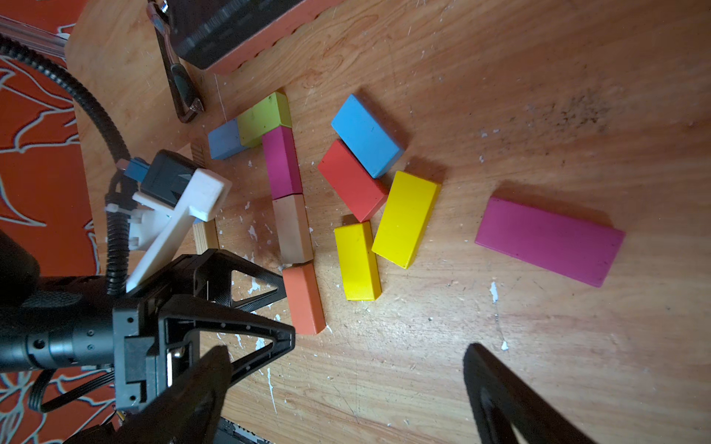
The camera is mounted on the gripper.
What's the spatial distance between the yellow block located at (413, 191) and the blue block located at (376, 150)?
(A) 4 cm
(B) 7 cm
(A) 4 cm

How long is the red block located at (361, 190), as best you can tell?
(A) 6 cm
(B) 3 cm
(A) 6 cm

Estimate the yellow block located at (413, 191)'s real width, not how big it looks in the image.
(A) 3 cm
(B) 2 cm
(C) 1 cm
(A) 3 cm

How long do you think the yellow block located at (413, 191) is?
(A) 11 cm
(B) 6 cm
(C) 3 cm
(B) 6 cm

